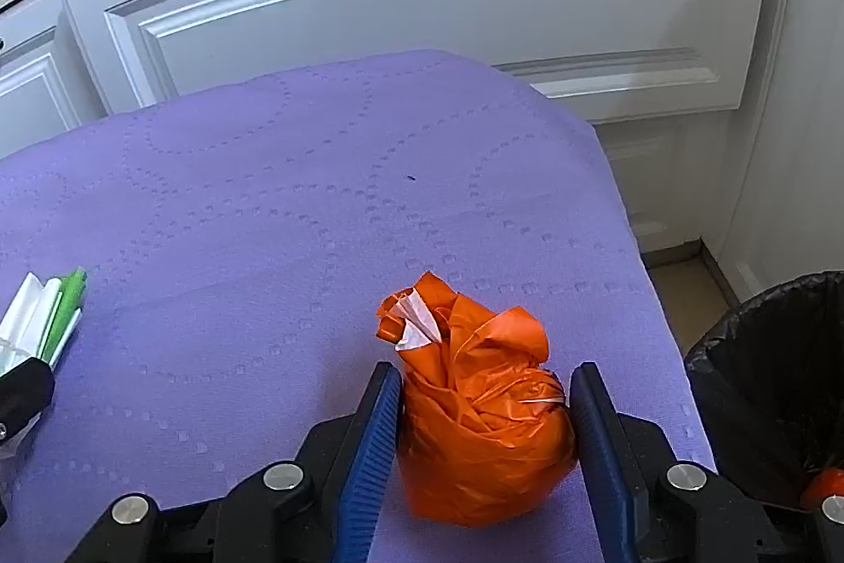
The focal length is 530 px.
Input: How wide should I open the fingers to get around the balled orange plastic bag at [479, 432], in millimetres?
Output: 34 mm.
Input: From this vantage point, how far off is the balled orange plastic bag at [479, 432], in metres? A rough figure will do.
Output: 0.10 m.
